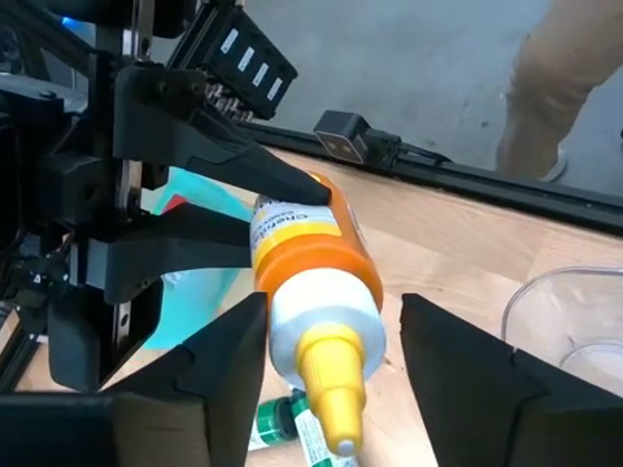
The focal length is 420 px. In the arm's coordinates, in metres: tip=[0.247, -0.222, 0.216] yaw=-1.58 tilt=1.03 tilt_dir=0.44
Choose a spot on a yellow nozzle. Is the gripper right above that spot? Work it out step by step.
Yellow nozzle: at (331, 382)
Spot straight below the gripper: (332, 310)
Error right in the image ≈ 0.007 m
Error up in the image ≈ -0.021 m
Image right, in the arm's axes = (cos(yaw), sin(yaw)) = (cos(-1.58), sin(-1.58)) = (-0.009, -1.000)
Image up, in the arm's axes = (-sin(yaw), cos(yaw)) = (1.000, -0.009)
Move = error right · image right + error up · image up = 0.007 · (-0.009, -1.000) + (-0.021) · (1.000, -0.009) = (-0.021, -0.007) m
New position = tip + move = (0.247, -0.222) + (-0.021, -0.007) = (0.226, -0.229) m
Distance to move = √((-0.021)² + (-0.007)²) = 0.022 m
Lined up (within 0.02 m)? 0.022 ≥ 0.02, so no
